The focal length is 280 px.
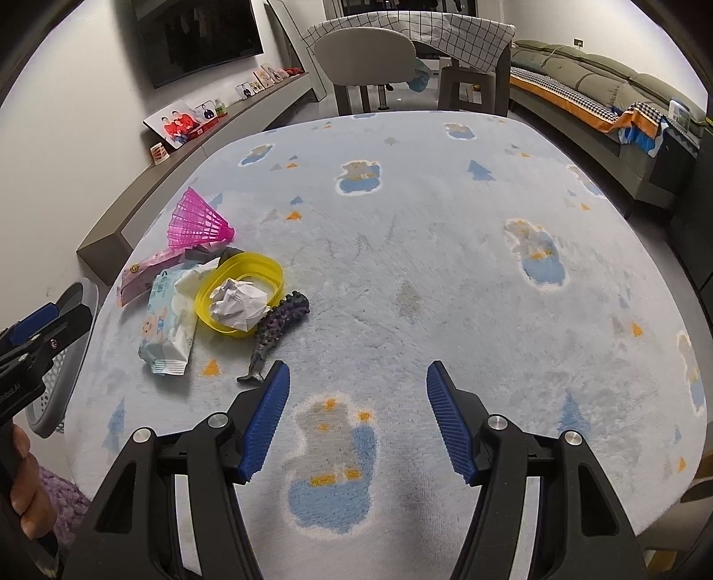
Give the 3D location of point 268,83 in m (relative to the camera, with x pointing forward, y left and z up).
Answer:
(1.582, 0.716, 1.780)

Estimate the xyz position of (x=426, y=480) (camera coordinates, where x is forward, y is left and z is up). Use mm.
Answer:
(123, -37, -95)

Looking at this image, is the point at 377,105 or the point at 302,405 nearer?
the point at 302,405

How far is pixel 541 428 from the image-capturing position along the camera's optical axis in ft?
0.410

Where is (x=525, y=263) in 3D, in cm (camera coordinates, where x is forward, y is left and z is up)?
(19.7, -14.0, 3.4)

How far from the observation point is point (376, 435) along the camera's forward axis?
14.2 centimetres

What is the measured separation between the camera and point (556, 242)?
20.6 cm

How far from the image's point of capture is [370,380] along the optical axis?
0.162 metres

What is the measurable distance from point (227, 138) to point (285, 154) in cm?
94.7

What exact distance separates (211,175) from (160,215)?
4.61 inches

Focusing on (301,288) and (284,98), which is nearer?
(301,288)

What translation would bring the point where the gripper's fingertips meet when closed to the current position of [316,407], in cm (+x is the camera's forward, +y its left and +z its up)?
(2.7, 2.6, -2.5)

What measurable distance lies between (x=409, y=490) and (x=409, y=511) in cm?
1.3

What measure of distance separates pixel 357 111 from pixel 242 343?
8.032ft

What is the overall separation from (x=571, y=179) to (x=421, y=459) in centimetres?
40.3

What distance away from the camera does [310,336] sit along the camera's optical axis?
186 mm

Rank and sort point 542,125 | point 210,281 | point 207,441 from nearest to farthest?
1. point 207,441
2. point 210,281
3. point 542,125

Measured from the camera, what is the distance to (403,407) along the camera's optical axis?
150mm

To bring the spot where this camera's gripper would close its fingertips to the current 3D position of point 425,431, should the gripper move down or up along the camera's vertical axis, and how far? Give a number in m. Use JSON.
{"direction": "down", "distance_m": 0.035}

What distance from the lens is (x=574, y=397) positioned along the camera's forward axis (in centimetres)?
12.9

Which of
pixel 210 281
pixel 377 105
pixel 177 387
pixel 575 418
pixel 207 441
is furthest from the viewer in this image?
pixel 377 105

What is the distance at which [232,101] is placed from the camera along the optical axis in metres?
1.351

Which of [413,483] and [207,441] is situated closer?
[207,441]

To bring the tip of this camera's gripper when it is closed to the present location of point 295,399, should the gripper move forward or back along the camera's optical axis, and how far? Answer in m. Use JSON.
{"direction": "forward", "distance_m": 0.032}

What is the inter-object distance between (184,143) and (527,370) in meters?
1.381

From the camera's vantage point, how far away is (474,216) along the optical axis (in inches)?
9.33

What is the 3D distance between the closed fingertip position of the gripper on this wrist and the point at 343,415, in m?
0.037
